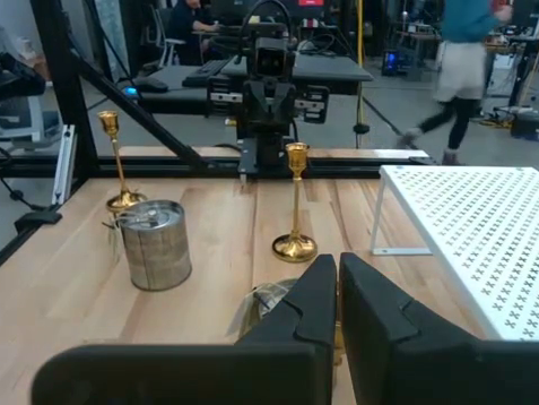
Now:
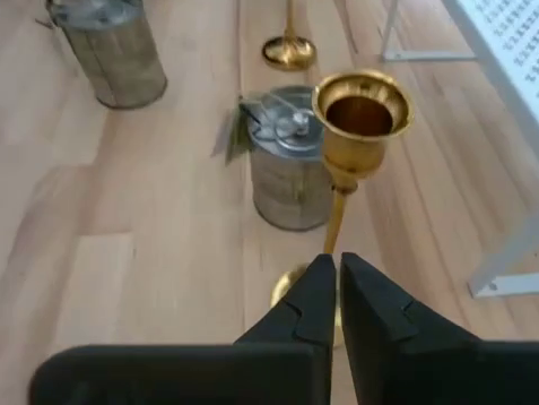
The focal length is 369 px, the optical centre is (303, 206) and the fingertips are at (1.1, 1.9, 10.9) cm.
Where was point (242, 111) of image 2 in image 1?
[255, 298]
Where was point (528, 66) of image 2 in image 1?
[464, 257]
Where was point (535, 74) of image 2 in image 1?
[469, 263]
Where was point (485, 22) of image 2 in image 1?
[432, 225]
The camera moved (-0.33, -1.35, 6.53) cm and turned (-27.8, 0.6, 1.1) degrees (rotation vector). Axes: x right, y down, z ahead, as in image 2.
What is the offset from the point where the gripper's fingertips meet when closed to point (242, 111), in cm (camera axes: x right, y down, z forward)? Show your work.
Same point in image 1: (255, 298)
Lens distortion: small
Without the rotation = (255, 298) rotated by (27.8, -0.6, -1.1) degrees = (251, 116)
Disparity in x = 251 - 242 = 9 px, too small to triangulate
Estimated depth ≈ 25.5 cm
Right of the camera = (x - centre x) × depth / focal length = (242 - 303) × 25.5 / 369 = -4.2 cm
Down from the camera = (y - centre y) × depth / focal length = (111 - 206) × 25.5 / 369 = -6.6 cm
Offset = (right, down, depth) - fingertips = (-4.2, -6.6, 25.5) - (1.1, 1.9, 10.9) = (-5.3, -8.5, 14.6) cm
Between the fingers? no
